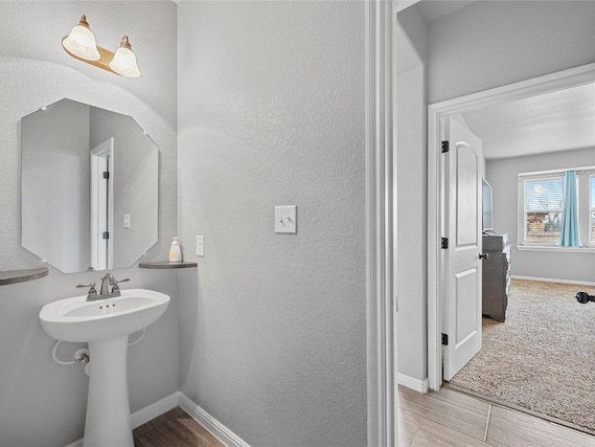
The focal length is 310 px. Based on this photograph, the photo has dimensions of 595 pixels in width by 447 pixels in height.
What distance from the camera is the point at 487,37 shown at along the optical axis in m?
1.98

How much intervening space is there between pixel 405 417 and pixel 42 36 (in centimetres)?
283

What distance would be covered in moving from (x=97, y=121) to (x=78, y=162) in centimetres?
24

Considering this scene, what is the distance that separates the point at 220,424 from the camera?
1658 mm

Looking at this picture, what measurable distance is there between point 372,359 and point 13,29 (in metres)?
2.05

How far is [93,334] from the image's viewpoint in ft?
4.16

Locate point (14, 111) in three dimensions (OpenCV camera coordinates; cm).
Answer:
(-126, -50, 136)

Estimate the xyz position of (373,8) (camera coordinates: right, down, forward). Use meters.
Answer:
(0.27, -0.77, 1.10)

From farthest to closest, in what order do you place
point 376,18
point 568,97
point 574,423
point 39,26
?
point 568,97, point 574,423, point 39,26, point 376,18

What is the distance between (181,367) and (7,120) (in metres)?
1.58

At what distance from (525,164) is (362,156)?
266 inches

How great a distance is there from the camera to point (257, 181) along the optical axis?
4.80ft

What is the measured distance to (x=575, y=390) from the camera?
6.97ft

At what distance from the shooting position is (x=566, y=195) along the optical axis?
574cm

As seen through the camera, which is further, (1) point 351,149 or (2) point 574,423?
(2) point 574,423

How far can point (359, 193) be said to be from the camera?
1.14 metres

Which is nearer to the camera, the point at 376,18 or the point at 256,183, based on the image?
the point at 376,18

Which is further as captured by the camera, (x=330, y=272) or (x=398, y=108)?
(x=398, y=108)

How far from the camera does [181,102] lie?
1911 millimetres

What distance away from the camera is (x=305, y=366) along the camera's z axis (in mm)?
1298

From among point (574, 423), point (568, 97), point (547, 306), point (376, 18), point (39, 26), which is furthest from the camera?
point (547, 306)

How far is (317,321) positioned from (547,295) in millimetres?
5429

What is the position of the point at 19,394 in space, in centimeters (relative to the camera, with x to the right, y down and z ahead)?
(-125, 76, 138)
